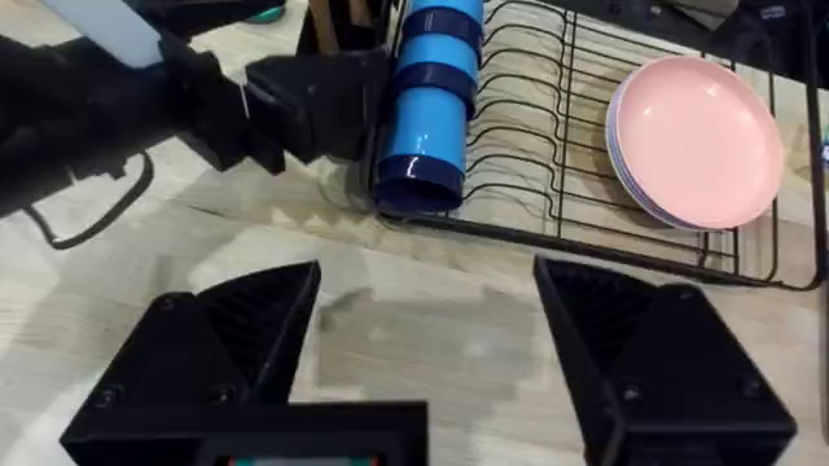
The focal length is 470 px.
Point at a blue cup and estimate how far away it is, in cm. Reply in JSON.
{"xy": [421, 167], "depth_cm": 35.6}
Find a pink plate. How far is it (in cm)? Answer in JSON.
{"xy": [701, 146], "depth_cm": 47.3}
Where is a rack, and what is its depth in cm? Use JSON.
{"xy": [548, 201], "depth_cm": 47.1}
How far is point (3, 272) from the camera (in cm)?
37.6
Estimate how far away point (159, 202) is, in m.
0.41
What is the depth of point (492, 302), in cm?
43.8
